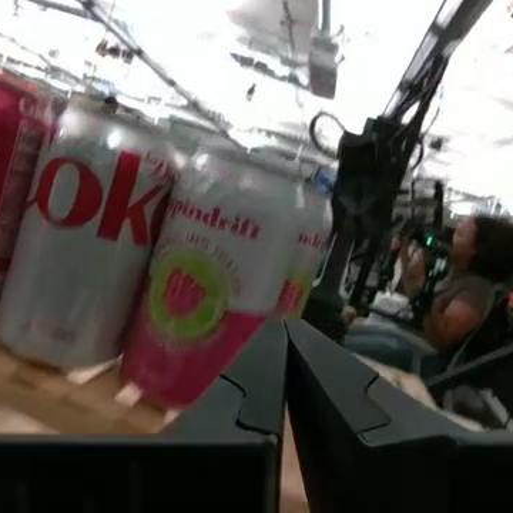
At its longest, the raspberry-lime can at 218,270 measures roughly 4.7 inches.
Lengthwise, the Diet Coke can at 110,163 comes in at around 4.7 inches.
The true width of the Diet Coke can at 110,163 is 2.3 inches.
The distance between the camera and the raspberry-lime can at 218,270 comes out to 7.9 inches.
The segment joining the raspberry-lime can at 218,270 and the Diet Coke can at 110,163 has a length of 2.6 inches.
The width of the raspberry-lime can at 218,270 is 2.4 inches.
